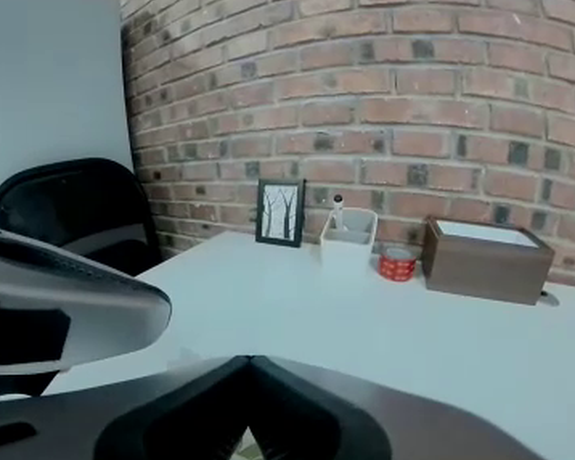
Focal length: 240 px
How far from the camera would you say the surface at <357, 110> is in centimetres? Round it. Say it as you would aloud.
Forty-five centimetres.
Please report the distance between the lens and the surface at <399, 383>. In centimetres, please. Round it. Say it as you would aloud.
Twenty-two centimetres.
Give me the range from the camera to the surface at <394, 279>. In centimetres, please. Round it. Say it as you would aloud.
Forty centimetres.
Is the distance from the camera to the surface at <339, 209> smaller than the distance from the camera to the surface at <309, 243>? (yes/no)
Yes.
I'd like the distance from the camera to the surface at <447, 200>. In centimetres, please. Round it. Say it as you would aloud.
Forty-three centimetres.
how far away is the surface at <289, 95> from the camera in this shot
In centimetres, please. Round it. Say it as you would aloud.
Forty-nine centimetres.
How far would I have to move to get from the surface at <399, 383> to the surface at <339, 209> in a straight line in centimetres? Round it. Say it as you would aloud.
Twenty-nine centimetres.
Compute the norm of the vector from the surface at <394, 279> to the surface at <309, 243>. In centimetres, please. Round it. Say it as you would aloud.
Twenty-two centimetres.
